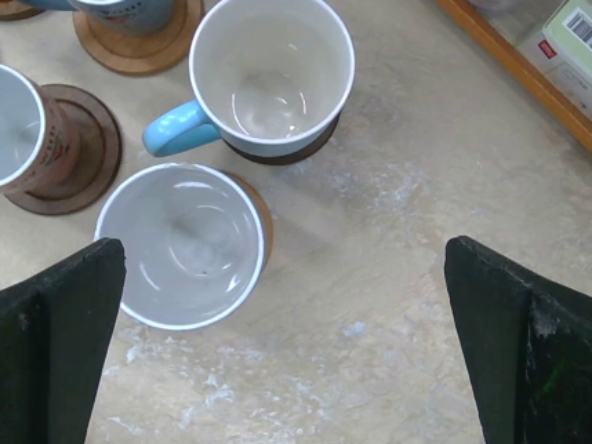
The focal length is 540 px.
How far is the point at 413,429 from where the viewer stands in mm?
378

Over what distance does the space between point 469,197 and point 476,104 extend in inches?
2.65

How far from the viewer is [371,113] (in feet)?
1.244

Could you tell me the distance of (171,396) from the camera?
0.369 meters

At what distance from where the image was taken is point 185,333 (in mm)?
370

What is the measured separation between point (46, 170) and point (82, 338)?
0.206 metres

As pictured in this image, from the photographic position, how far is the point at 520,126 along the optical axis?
1.262 feet

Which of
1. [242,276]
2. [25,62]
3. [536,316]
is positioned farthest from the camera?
[25,62]

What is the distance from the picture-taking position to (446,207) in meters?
0.381

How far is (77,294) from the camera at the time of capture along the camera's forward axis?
118 mm

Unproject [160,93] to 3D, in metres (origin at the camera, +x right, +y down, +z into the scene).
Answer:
(-0.094, -0.090, 0.371)

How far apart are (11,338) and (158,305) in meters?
0.196

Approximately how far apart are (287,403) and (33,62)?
29.3 cm

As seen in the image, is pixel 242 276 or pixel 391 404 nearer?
pixel 242 276

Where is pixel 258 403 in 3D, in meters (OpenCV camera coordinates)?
(-0.025, 0.122, 0.372)

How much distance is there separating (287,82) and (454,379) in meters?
0.235

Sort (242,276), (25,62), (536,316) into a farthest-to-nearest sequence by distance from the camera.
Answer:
(25,62)
(242,276)
(536,316)

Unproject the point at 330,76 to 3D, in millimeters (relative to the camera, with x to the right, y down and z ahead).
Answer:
(19, -82, 301)

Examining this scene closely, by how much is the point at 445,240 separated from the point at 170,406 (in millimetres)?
218

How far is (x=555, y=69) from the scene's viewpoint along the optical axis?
349 mm

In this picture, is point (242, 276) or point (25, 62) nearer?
point (242, 276)

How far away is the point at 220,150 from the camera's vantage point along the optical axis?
1.223ft
